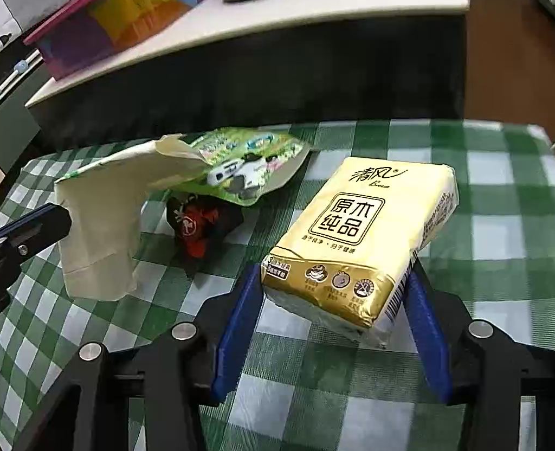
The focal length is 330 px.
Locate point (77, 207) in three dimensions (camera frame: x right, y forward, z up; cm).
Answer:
(-12.0, 17.2, 0.7)

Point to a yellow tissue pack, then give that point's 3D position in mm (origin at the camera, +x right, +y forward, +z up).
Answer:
[363,232], at (29, 110, -3)

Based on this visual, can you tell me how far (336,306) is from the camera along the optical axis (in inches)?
3.81

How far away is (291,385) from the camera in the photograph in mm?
163

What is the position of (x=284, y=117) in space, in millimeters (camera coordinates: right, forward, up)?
(5, 282, 95)

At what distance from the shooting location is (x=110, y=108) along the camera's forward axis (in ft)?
1.113

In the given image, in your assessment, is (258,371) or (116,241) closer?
(258,371)

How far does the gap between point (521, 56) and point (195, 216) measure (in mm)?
1070

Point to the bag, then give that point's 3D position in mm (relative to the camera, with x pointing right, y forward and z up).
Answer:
[103,221], at (-107, 185, -1)

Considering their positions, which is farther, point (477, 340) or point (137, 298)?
point (137, 298)

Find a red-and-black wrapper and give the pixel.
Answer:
[199,224]

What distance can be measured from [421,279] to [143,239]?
231 millimetres

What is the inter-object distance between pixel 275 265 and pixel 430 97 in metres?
0.193

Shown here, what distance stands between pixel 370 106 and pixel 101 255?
0.226 metres

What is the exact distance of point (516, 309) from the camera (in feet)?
0.459

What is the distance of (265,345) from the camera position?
0.181 meters

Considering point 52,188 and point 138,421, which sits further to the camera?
point 52,188

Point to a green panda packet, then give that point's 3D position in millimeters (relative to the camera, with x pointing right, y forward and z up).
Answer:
[249,158], at (-21, 235, 48)

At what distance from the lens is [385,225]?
10.8cm

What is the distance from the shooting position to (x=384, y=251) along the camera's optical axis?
10.2cm

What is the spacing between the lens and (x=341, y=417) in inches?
5.70
